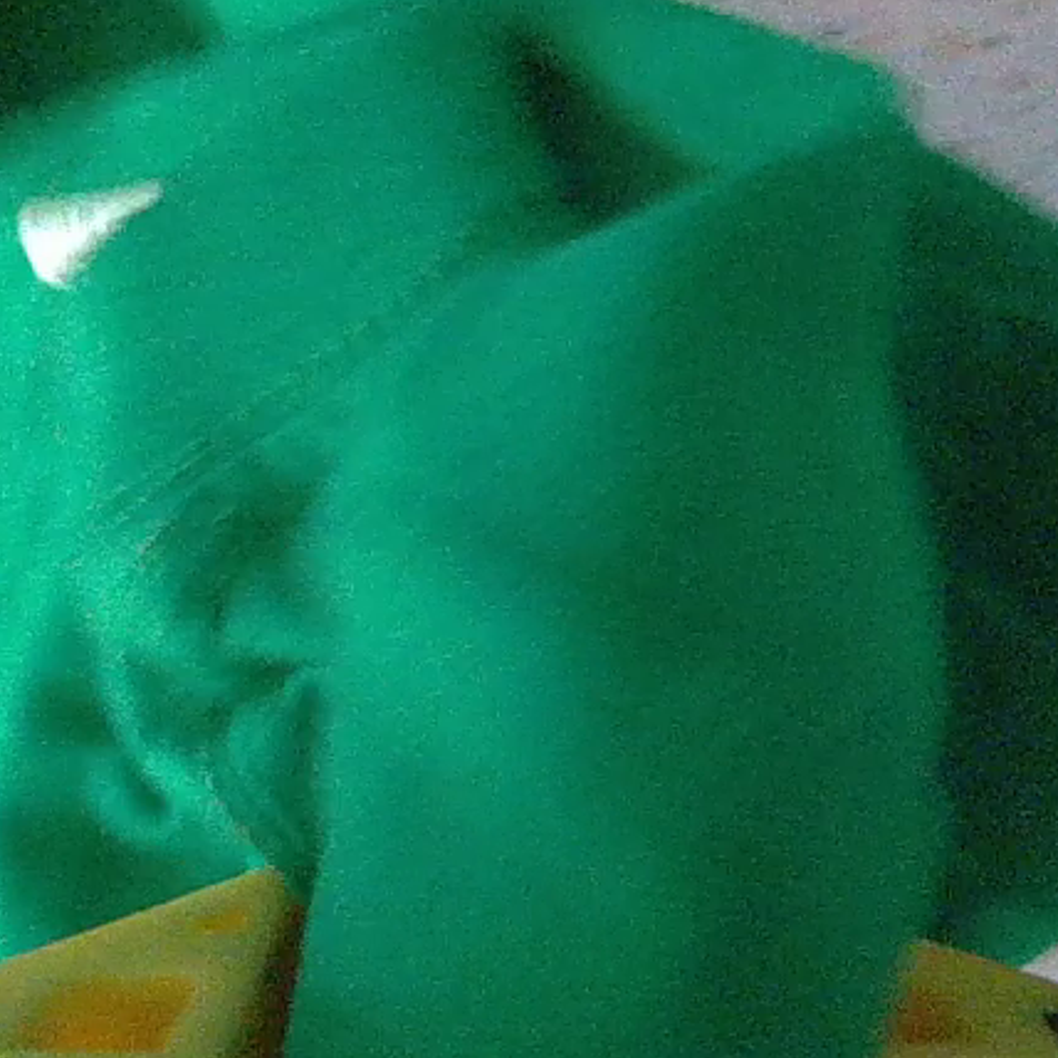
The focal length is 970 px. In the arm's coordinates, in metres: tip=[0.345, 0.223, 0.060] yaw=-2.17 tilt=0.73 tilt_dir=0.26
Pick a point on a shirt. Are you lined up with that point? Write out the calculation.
Shirt: pixel (636, 695)
Going straight down, the gripper lands at: (647, 823)
Error right in the image: about 0.025 m
Error up in the image: about 0.026 m
Image right, in the arm's axes = (cos(yaw), sin(yaw)) = (cos(-2.17), sin(-2.17)) = (-0.564, -0.826)
Image up, in the arm's axes = (-sin(yaw), cos(yaw)) = (0.826, -0.564)
Move = error right * image right + error up * image up = 0.025 * (-0.564, -0.826) + 0.026 * (0.826, -0.564) = (0.007, -0.035) m
Goal = tip + move = (0.345, 0.223) + (0.007, -0.035) = (0.352, 0.188) m
Length of the move = sqrt(0.007^2 + (-0.035)^2) = 0.036 m
Lined up (within 0.02 m)? 0.036 >= 0.02, so no
